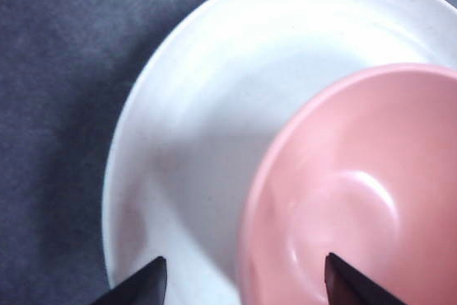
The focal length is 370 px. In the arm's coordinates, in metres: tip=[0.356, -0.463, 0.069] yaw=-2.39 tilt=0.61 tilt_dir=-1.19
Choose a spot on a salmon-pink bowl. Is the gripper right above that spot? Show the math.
Salmon-pink bowl: pixel (383, 175)
Going straight down, the gripper lands at: (250, 266)
Offset right in the picture: about 0.066 m
Offset up in the picture: about 0.037 m
Picture right, in the arm's axes = (cos(yaw), sin(yaw)) = (cos(-2.39), sin(-2.39)) = (-0.731, -0.683)
Picture up, in the arm's axes = (-sin(yaw), cos(yaw)) = (0.683, -0.731)
Move = offset right * picture right + offset up * picture up = 0.066 * (-0.731, -0.683) + 0.037 * (0.683, -0.731) = (-0.023, -0.072) m
Target = tip + move = (0.356, -0.463) + (-0.023, -0.072) = (0.333, -0.535) m
Distance to move = sqrt((-0.023)^2 + (-0.072)^2) = 0.076 m
Lined up (within 0.02 m)? 0.076 >= 0.02, so no
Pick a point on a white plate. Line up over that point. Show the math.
White plate: pixel (271, 39)
Going straight down, the gripper lands at: (250, 266)
Offset right in the picture: about 0.015 m
Offset up in the picture: about 0.094 m
Picture right, in the arm's axes = (cos(yaw), sin(yaw)) = (cos(-2.39), sin(-2.39)) = (-0.731, -0.683)
Picture up, in the arm's axes = (-sin(yaw), cos(yaw)) = (0.683, -0.731)
Move = offset right * picture right + offset up * picture up = 0.015 * (-0.731, -0.683) + 0.094 * (0.683, -0.731) = (0.053, -0.079) m
Target = tip + move = (0.356, -0.463) + (0.053, -0.079) = (0.409, -0.542) m
Distance to move = sqrt(0.053^2 + (-0.079)^2) = 0.095 m
Lined up before moving (within 0.02 m)? 0.095 >= 0.02, so no
